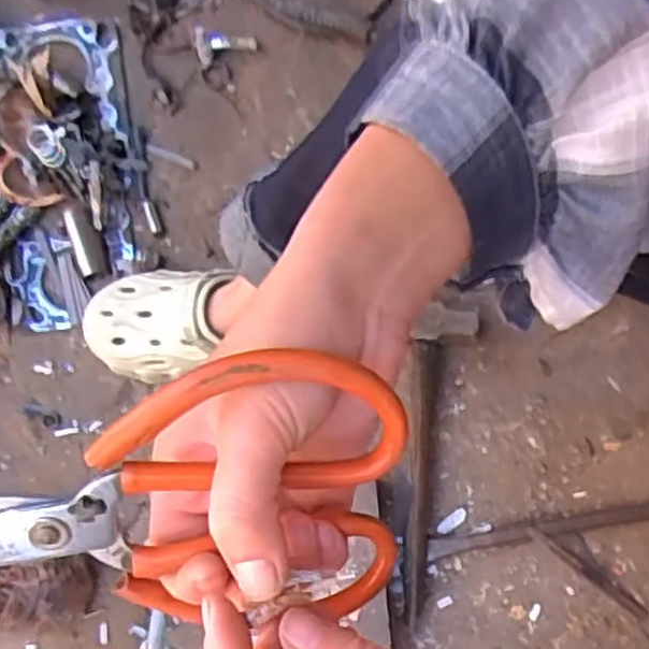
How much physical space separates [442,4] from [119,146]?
61.7 cm

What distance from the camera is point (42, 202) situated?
0.855 meters

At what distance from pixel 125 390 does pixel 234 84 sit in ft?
1.147

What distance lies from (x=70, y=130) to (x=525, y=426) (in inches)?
21.48

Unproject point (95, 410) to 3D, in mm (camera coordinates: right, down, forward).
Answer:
(-226, 98, 803)

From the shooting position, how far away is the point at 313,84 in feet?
2.981

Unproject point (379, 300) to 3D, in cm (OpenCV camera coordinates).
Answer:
(2.1, -0.6, 26.9)

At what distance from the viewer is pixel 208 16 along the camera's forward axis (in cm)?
91.4

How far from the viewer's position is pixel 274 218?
0.547 meters

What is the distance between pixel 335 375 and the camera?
0.236m

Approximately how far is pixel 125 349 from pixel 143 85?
11.75 inches

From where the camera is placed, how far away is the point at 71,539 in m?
0.251

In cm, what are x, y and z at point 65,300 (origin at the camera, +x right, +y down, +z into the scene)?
(-25.8, -1.1, 84.3)

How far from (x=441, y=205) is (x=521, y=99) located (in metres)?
0.050

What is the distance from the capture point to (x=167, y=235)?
855mm

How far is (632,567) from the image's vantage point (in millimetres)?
709

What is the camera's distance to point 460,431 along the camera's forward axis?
77.1 cm
